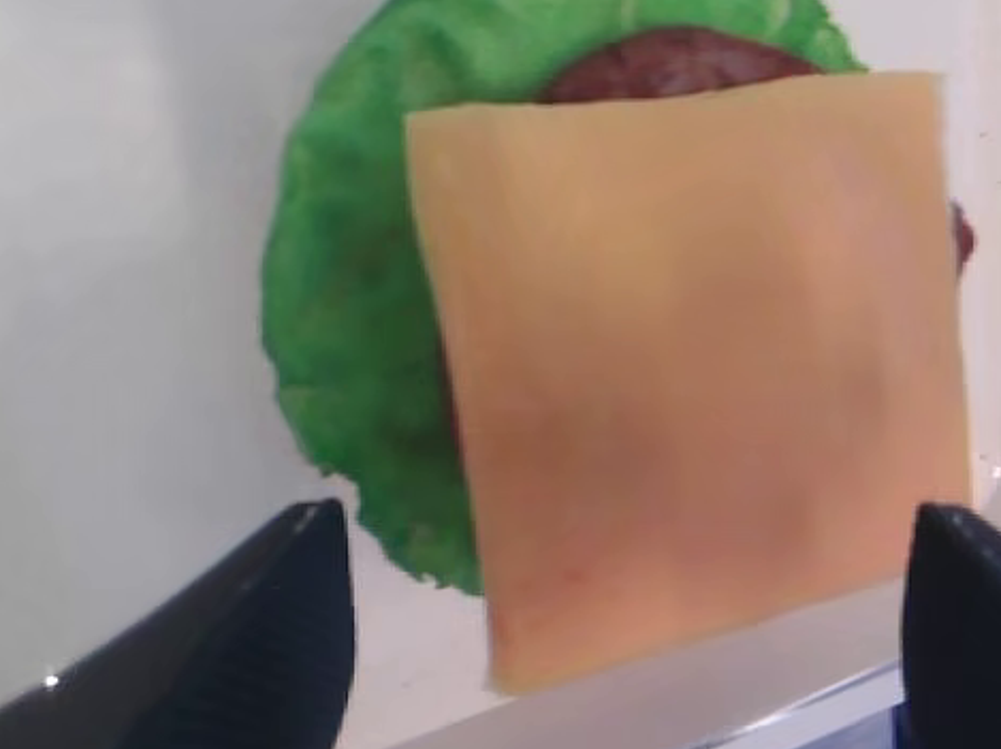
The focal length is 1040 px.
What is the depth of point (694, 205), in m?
0.16
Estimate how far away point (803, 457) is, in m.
0.17
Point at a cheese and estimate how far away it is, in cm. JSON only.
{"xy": [694, 291], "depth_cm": 15.8}
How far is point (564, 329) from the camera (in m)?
0.15
